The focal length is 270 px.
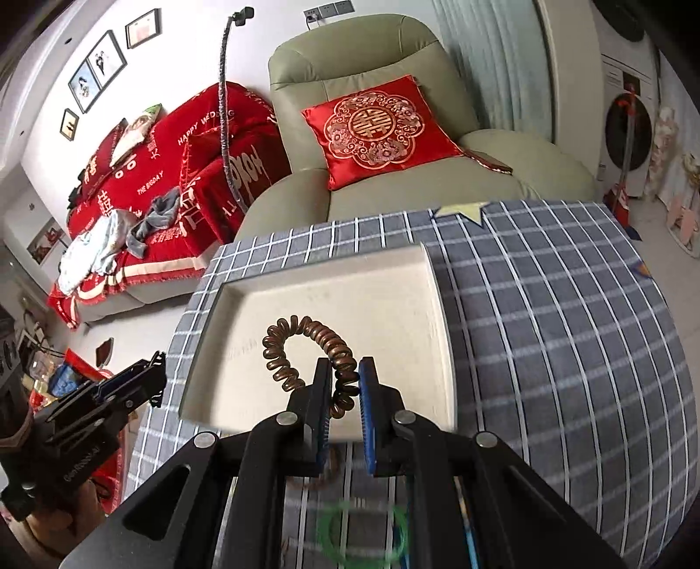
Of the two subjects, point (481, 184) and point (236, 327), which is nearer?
point (236, 327)

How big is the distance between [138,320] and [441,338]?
1.984m

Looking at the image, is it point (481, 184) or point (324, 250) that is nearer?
point (324, 250)

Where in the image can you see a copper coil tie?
[306,346]

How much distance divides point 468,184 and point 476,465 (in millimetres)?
631

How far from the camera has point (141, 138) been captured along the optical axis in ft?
3.520

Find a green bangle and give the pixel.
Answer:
(363, 539)

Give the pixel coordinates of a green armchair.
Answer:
(363, 53)

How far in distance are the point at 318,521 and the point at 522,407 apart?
20.7 cm

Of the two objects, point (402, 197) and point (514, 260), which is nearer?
point (514, 260)

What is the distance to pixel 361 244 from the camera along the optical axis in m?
0.387

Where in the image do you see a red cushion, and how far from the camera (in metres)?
(381, 127), 0.684 metres

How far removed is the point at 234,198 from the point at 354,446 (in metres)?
0.762

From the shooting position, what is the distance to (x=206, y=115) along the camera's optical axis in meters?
1.053

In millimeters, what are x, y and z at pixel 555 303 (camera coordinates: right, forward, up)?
(236, 230, -5)

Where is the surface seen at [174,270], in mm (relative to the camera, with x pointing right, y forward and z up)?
(-737, 1009, 123)

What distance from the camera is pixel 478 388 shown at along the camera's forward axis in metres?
0.213

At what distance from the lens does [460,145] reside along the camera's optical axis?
736 millimetres

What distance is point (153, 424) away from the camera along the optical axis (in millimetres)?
293

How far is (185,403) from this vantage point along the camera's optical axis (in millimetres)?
262

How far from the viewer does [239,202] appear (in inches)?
29.40
